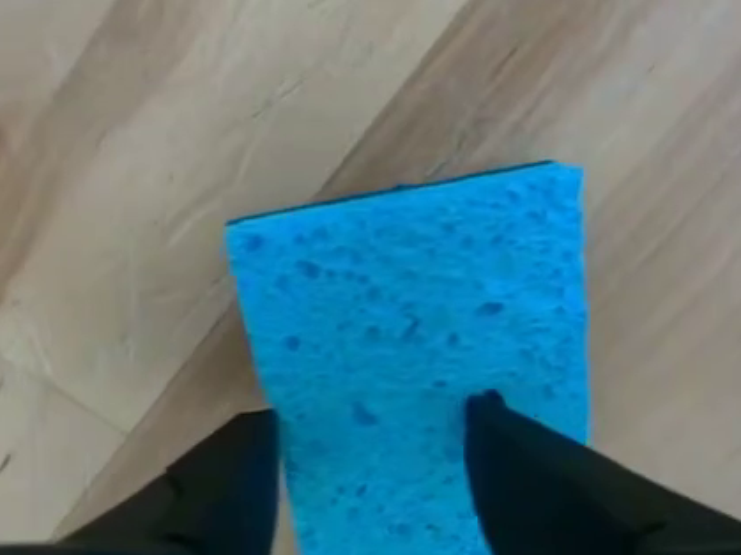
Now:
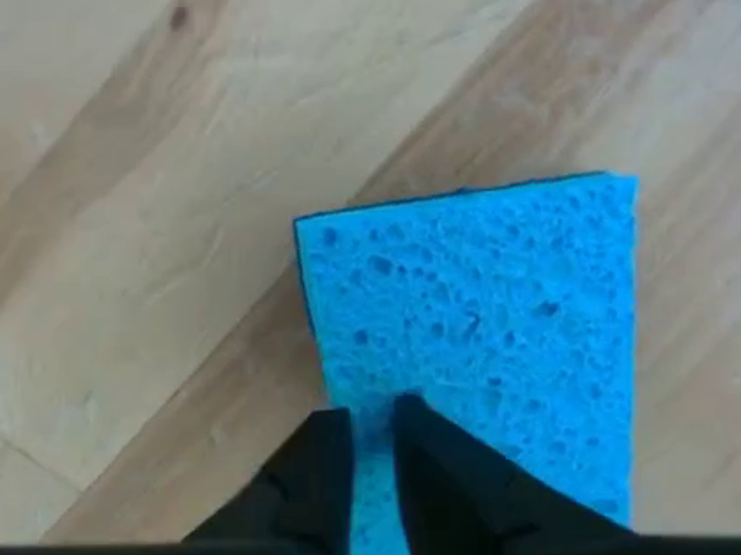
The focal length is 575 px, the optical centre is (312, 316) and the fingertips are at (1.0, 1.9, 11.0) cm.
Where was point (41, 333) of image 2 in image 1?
[74, 270]
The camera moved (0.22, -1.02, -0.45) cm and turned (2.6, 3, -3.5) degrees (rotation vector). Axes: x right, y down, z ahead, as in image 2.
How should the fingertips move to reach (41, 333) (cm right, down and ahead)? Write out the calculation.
Match in image 1: (74, 270)
Lens distortion: small
Without the rotation = (74, 270) rotated by (-2.6, -3, 3.5) degrees = (41, 280)
Parallax in y = 280 - 333 = -53 px
Pixels from centre = 280 - 316 = -36 px
Depth = (focal length × move down - pixels from centre × move ahead) / parallax = (575 × (-1.02) - (-36) × (-0.45)) / (-53) = (-586.5 - 16.2) / (-53) = -602.7 / (-53) = 11.4 cm
Right of the camera = (x - centre x) × depth / focal length = (41 - 312) × 11.4 / 575 = -5.4 cm
Down from the camera = (y - centre y) × depth / focal length = (333 - 316) × 11.4 / 575 = 0.3 cm
From the fingertips = (right, down, depth) - fingertips = (-5.4, 0.3, 11.4) - (1.0, 1.9, 11.0) = (-6.4, -1.6, 0.4) cm
Would closing now pinch that exact spot? no
